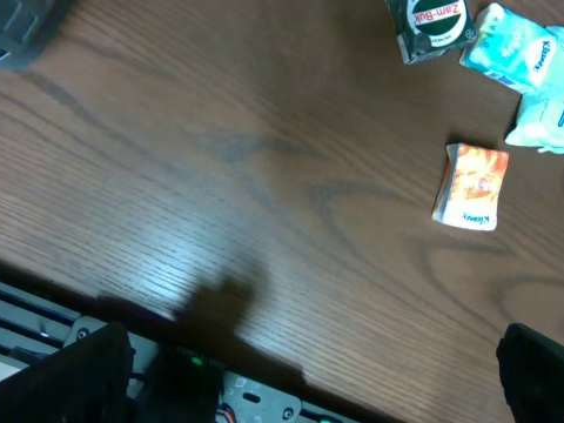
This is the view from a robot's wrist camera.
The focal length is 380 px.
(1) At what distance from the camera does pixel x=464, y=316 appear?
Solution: 36.5 cm.
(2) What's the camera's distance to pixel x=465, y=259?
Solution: 36.1 cm.
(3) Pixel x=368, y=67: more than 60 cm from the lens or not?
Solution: No.
